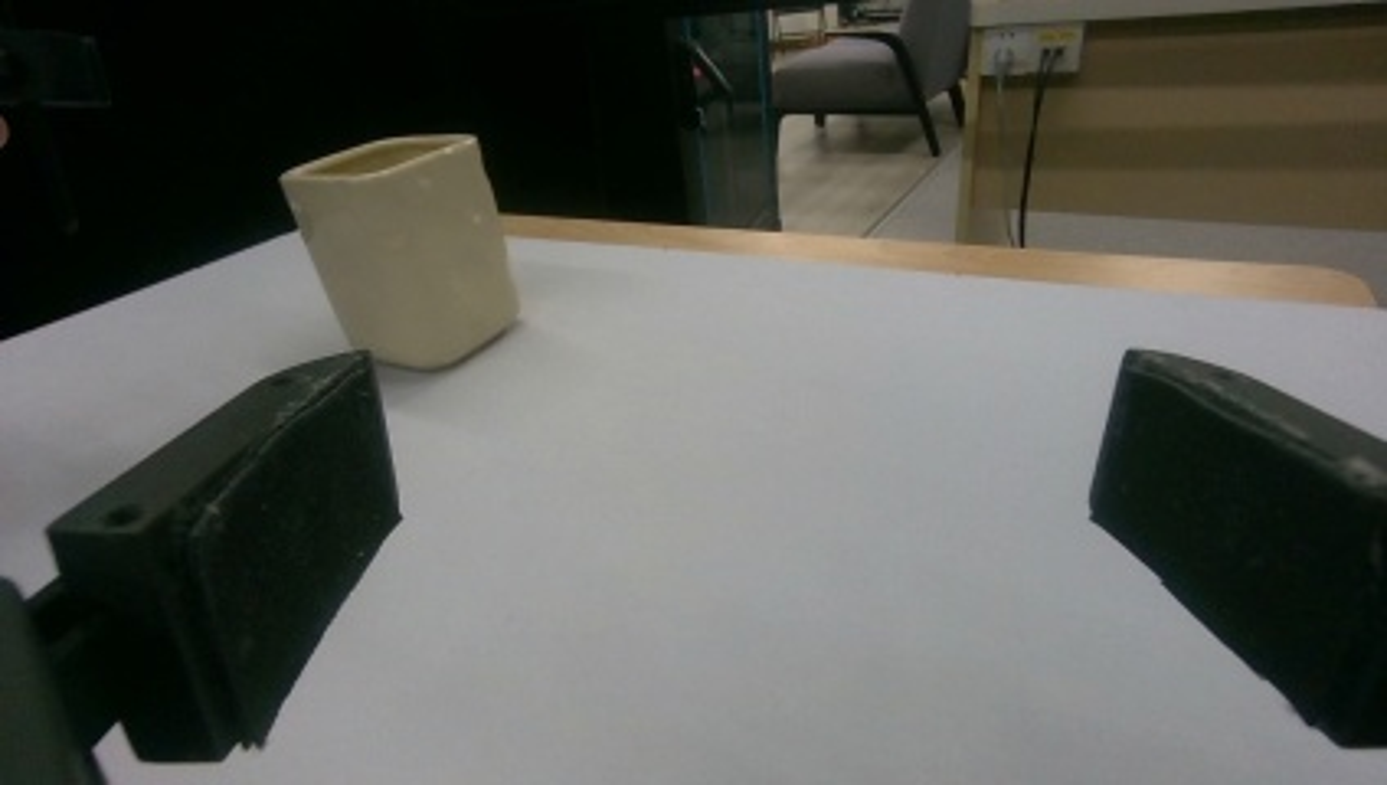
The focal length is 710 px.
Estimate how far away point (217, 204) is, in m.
1.12
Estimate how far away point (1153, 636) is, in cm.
19.6
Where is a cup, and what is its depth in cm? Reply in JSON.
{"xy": [390, 201], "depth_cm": 33.6}
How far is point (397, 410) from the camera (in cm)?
35.9
